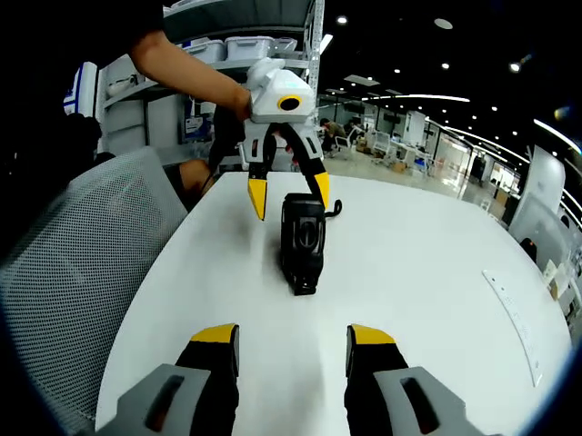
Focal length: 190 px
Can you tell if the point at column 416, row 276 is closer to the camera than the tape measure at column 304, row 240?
No.
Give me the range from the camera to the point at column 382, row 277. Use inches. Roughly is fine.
Its depth is about 9 inches.
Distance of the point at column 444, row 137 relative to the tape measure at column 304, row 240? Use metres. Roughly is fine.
roughly 5.98 metres
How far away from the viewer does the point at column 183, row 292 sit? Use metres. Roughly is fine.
It's 0.19 metres away.
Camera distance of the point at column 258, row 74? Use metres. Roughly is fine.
It's about 0.17 metres away.
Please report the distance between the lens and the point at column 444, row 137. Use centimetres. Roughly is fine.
Somewhere near 364 centimetres.
